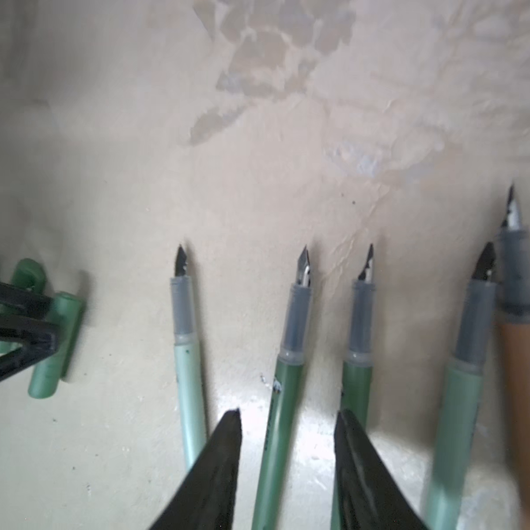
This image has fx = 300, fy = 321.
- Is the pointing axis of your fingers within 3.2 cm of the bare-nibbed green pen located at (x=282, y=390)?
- yep
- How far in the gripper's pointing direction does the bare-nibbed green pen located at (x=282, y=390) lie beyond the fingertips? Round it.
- The forward distance from the fingertips along the tool axis to the bare-nibbed green pen located at (x=282, y=390) is 3 cm.
